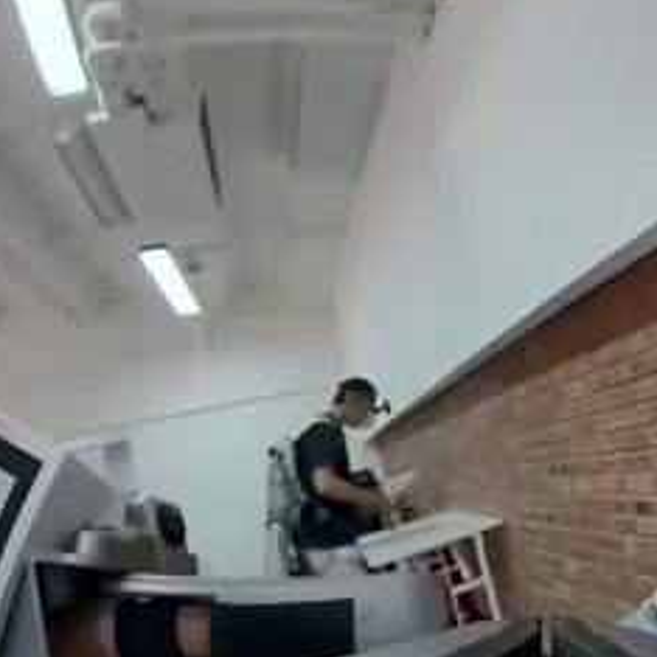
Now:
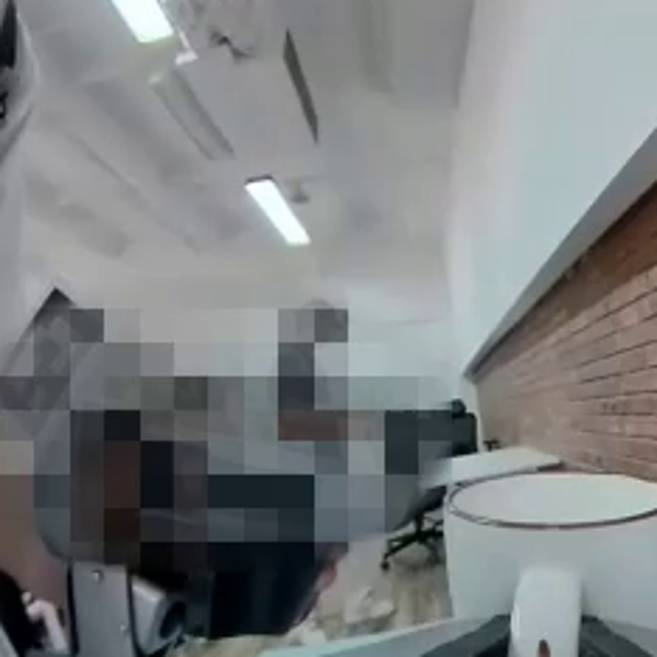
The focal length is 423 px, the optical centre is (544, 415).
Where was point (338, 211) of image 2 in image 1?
[226, 280]
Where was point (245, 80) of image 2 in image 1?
[155, 143]
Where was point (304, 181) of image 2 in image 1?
[199, 249]
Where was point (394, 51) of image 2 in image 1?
[303, 122]
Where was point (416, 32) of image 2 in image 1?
[328, 104]
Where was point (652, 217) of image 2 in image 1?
[596, 307]
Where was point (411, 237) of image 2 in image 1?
[303, 304]
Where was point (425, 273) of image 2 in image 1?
[319, 341]
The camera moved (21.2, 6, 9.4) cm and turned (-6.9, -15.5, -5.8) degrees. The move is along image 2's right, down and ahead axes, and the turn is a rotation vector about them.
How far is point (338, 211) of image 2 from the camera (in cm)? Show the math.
Match in image 1: (226, 280)
Lens distortion: too large to triangulate
Depth by eye ≈ 364.9 cm
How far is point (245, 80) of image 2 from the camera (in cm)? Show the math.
Match in image 1: (155, 143)
Lens distortion: too large to triangulate
Depth by eye ≈ 147.1 cm
